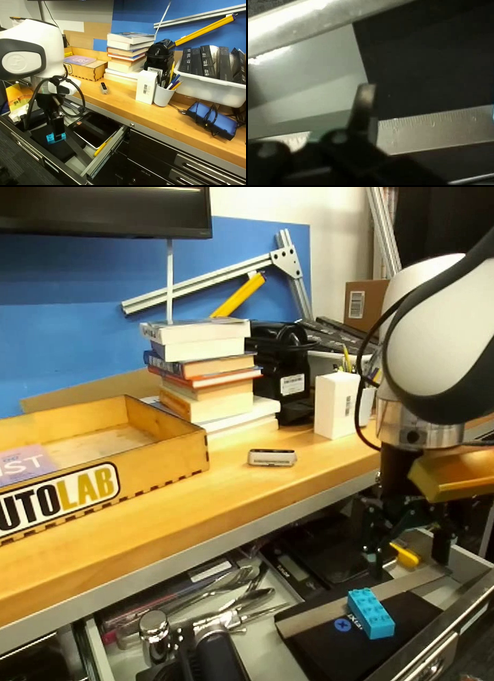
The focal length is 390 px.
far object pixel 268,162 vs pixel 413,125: pixel 413,125
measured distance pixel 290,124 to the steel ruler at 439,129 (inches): 4.3
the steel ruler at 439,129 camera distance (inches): 10.4
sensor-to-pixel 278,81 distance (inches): 11.3
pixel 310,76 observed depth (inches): 11.1
